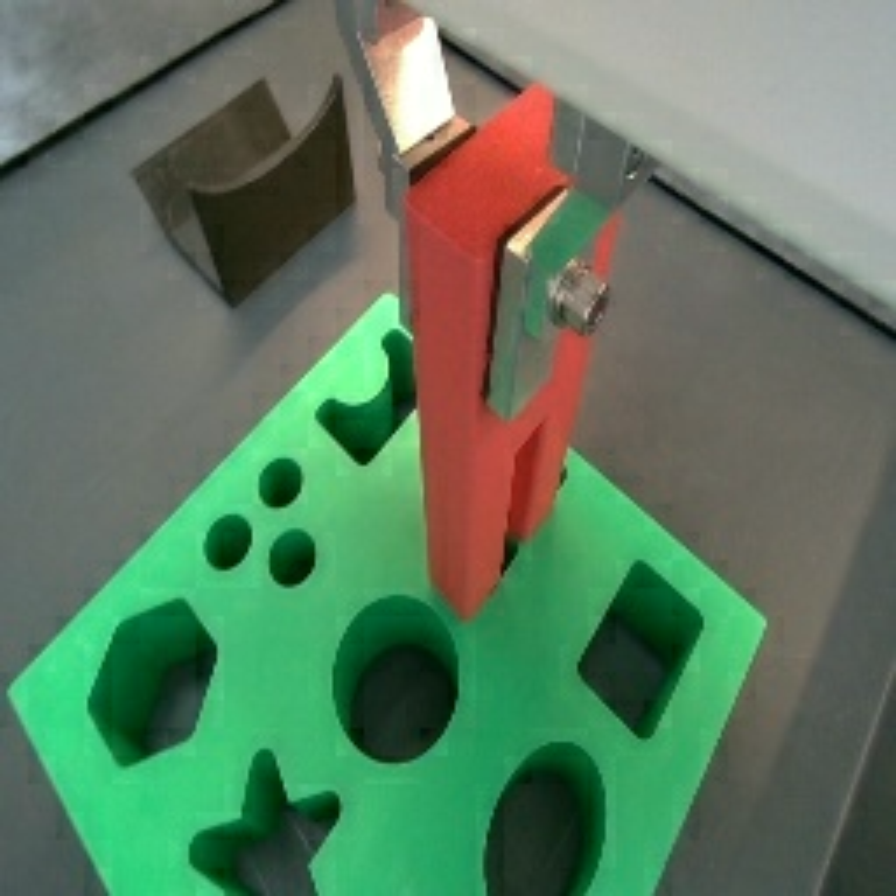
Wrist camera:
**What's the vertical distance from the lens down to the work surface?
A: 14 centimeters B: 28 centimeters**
B

